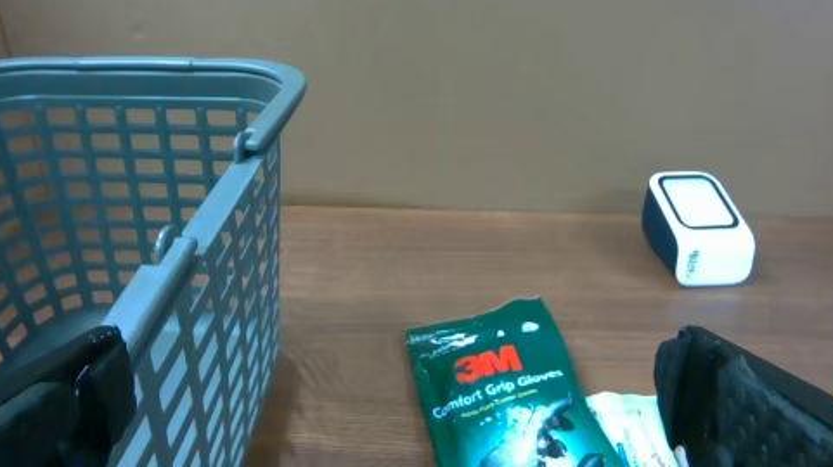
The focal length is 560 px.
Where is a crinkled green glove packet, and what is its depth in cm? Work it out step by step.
Pixel: (499, 395)
Opposite edges: (426, 422), (576, 380)
Apparent size = √((576 − 426)² + (422 − 380)²) = 156 px
Physical size ≈ 12.7 cm
Depth = focal length × physical size / apparent size = 560 × 12.7 / 156 = 45.6 cm
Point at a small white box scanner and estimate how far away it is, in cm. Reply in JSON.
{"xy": [697, 227], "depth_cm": 62.4}
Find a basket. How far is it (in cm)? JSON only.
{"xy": [42, 165], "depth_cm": 50.5}
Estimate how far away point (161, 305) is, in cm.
20.5
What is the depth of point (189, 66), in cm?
44.2
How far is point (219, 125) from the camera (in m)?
0.465
